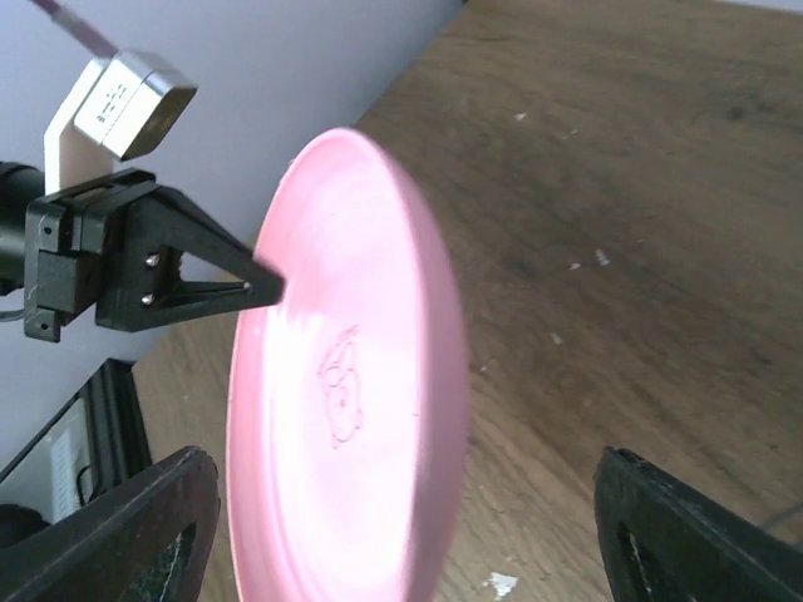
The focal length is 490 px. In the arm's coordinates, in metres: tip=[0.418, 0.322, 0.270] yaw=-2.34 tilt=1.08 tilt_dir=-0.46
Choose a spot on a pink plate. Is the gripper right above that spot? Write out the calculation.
Pink plate: at (349, 391)
Where the gripper would land: (431, 487)
Gap right in the image ~ -0.059 m
Gap up in the image ~ 0.050 m
Image right, in the arm's axes = (cos(yaw), sin(yaw)) = (cos(-2.34), sin(-2.34)) = (-0.696, -0.718)
Image up, in the arm's axes = (-sin(yaw), cos(yaw)) = (0.718, -0.696)
Move = gap right * image right + gap up * image up = -0.059 * (-0.696, -0.718) + 0.050 * (0.718, -0.696) = (0.077, 0.008) m
Target = tip + move = (0.418, 0.322) + (0.077, 0.008) = (0.495, 0.330) m
Length of the move = sqrt(0.077**2 + 0.008**2) = 0.077 m
Lined up (within 0.02 m)? 0.077 >= 0.02, so no
